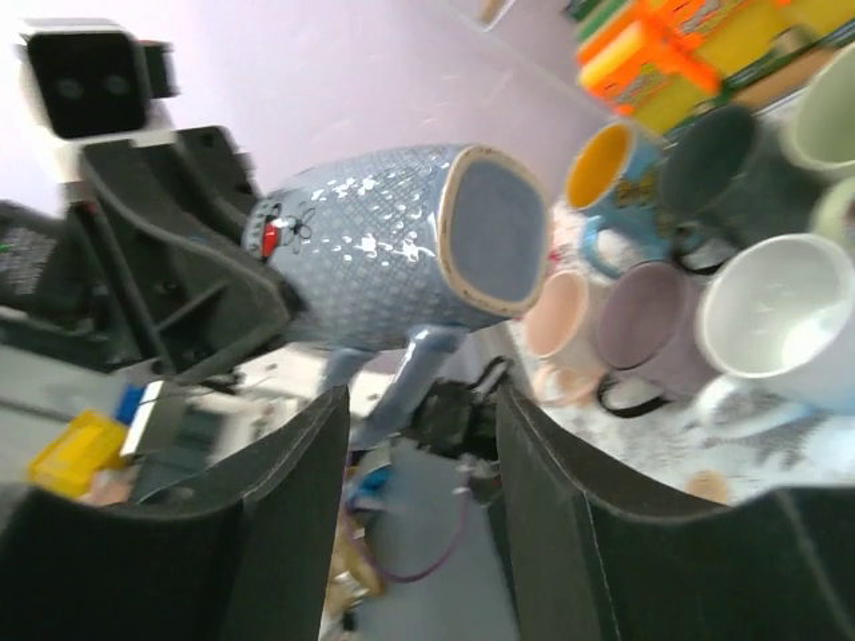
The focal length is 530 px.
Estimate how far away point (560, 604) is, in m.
0.077
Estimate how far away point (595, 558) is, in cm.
6.1
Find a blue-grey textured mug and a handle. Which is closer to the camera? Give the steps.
Blue-grey textured mug: pixel (410, 247), depth ~ 13.4 cm
Handle: pixel (723, 403), depth ~ 31.6 cm
Depths: 13.4 < 31.6
Closer: blue-grey textured mug
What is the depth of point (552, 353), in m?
0.471
